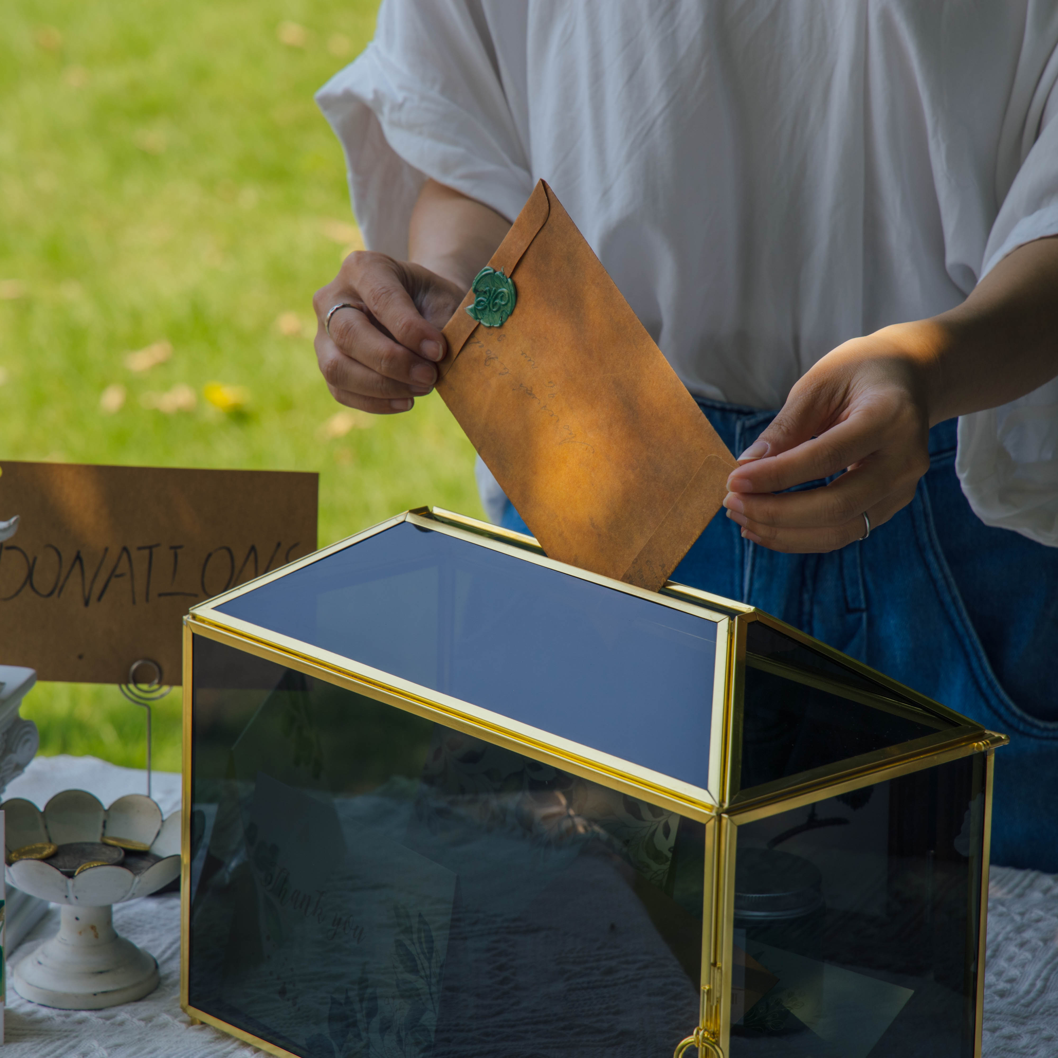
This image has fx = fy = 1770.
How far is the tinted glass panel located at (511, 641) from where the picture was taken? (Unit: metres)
0.712
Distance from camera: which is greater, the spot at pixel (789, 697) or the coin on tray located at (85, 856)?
coin on tray located at (85, 856)
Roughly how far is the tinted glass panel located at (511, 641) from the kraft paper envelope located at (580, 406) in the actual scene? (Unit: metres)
0.098
